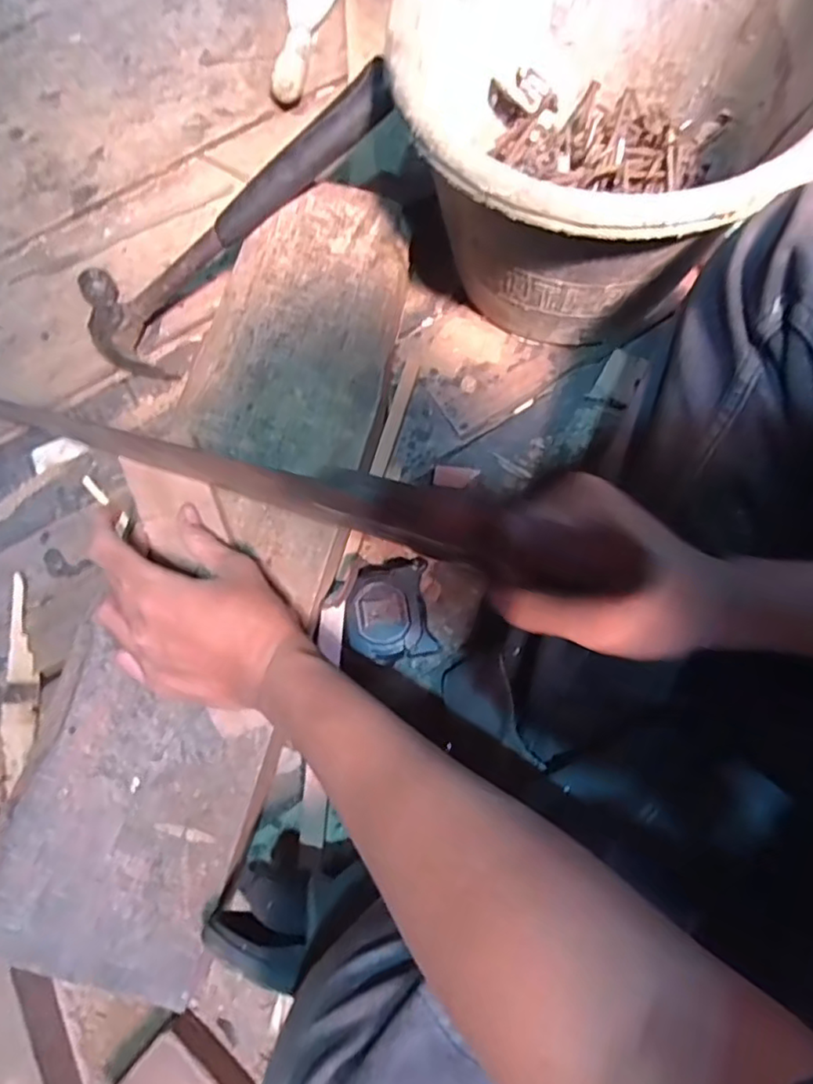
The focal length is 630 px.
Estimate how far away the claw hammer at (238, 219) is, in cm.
49.5
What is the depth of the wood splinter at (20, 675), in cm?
47.9
